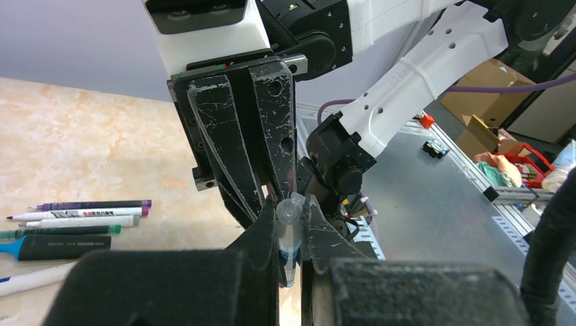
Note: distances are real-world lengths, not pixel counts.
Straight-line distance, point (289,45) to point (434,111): 351.2 cm.
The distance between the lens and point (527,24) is 29.5 cm.
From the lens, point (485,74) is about 319.8 cm away.
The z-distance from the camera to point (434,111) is 330.8 cm.
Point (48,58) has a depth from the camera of 50.9 cm.
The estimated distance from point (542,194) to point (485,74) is 306.0 cm.
